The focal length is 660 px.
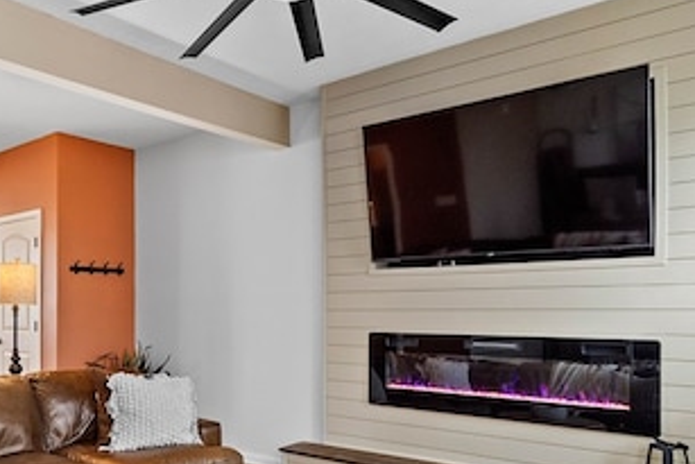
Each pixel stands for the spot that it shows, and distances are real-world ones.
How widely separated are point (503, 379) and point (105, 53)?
2821 mm

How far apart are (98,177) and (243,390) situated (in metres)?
2.19

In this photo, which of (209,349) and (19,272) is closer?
(19,272)

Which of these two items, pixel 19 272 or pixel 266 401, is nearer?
pixel 19 272

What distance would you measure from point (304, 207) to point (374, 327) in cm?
105

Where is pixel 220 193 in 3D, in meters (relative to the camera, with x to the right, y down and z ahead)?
(-1.03, -0.31, 5.26)

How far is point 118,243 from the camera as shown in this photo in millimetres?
5590

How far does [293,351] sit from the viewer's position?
189 inches

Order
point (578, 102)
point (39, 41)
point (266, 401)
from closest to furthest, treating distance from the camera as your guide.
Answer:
point (39, 41), point (578, 102), point (266, 401)

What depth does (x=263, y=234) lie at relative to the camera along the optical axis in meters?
5.02

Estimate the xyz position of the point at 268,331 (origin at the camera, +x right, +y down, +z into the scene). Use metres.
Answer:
(-0.61, 0.75, 4.93)

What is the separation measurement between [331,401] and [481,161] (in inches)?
70.6

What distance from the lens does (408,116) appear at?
167 inches

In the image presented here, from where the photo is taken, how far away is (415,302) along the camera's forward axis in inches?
165

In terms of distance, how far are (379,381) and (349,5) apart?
7.34 ft

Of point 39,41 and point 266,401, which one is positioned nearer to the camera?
point 39,41

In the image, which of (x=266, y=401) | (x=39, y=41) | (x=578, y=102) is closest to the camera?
(x=39, y=41)

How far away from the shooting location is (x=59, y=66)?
3.17 meters

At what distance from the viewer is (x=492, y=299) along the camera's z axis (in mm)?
3962

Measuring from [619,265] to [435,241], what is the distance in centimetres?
93

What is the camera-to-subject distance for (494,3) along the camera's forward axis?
3618mm

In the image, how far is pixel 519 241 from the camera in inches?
150

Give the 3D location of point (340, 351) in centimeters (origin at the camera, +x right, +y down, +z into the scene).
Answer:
(-7, 81, 446)
